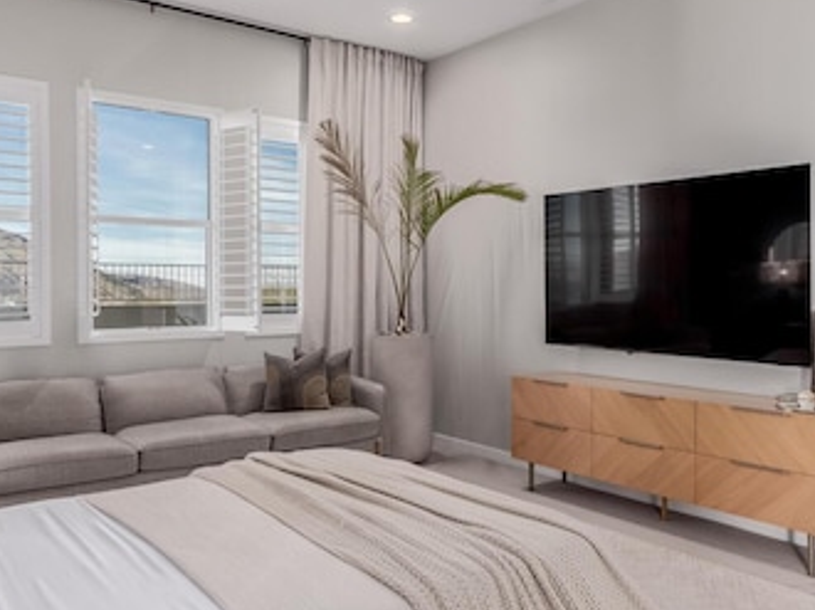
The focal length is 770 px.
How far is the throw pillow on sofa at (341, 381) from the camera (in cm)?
471.1
